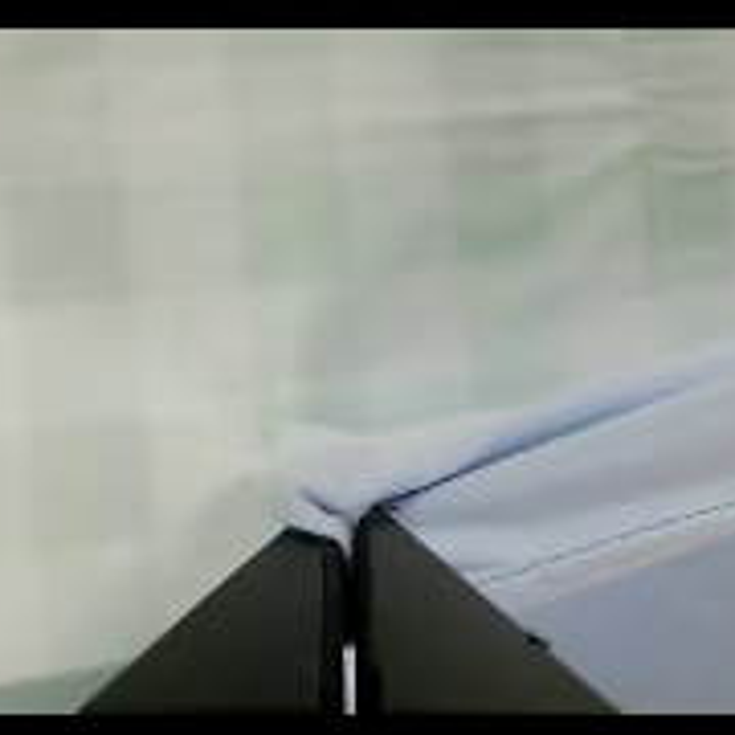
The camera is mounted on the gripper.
Query: depth of pixel x=71, y=463
Use centimeters. Leave out the unit.
Result: 33.4
Query: Find out if pixel x=581, y=357 is farther than 20 centimetres from the camera
Result: yes
Query: How far does the camera sit from pixel x=14, y=304? Use centimeters. Leave out the unit.
Result: 33.3
Query: depth of pixel x=361, y=255
Use centimeters. Leave out the unit.
Result: 36.2
Query: Estimate the camera's range to pixel x=173, y=340. Use centimeters. Leave out the unit.
Result: 34.5
Query: Estimate the camera's range to pixel x=18, y=512. Use centimeters. Leave out the unit.
Result: 32.9
Query: So how far away from us is pixel x=42, y=377 in this picture? Use centimeters. Leave out the unit.
Result: 33.4
Query: Measure pixel x=173, y=340 to pixel x=361, y=255, straight line. Use centimeters. Leave out the unit.
Result: 7.5
